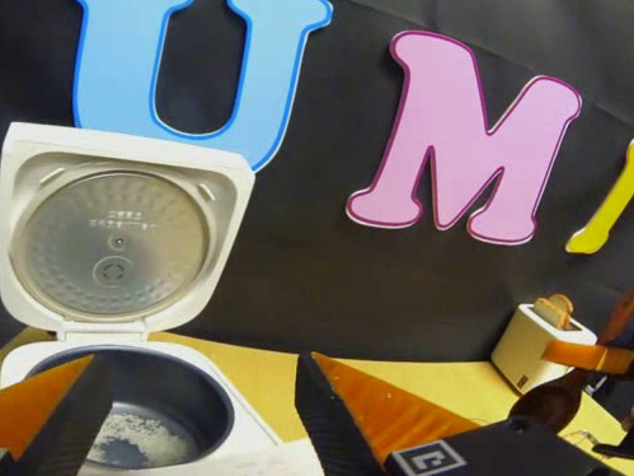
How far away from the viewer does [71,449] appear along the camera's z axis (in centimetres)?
8.7

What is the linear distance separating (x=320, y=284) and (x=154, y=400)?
315mm

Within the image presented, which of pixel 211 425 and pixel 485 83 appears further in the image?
pixel 485 83

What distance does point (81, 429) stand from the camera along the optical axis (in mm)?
99

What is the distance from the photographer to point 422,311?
2.308ft

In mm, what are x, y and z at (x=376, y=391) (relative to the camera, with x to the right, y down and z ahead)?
(22, 57, 124)

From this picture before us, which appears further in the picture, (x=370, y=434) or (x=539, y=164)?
(x=539, y=164)

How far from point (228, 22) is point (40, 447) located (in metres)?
0.51

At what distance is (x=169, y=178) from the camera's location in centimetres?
35.3

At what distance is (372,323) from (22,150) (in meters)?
0.61

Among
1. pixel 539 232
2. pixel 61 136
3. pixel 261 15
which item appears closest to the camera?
pixel 61 136

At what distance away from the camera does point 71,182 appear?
30.1 cm

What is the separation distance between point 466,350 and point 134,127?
78.8cm

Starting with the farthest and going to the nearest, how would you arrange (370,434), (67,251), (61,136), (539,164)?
(539,164) → (67,251) → (61,136) → (370,434)

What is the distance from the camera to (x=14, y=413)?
3.33 inches

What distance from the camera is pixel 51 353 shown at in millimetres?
347

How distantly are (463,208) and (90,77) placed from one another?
56.9 centimetres

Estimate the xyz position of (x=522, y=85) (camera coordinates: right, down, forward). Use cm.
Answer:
(32.8, -23.5, 52.2)

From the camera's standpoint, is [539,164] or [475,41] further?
[539,164]

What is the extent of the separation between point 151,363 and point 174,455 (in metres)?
0.13

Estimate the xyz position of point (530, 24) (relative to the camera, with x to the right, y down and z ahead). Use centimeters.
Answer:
(35.7, -33.5, 48.4)

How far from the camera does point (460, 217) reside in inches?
23.87

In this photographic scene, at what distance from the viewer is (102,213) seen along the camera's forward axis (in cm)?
33.7
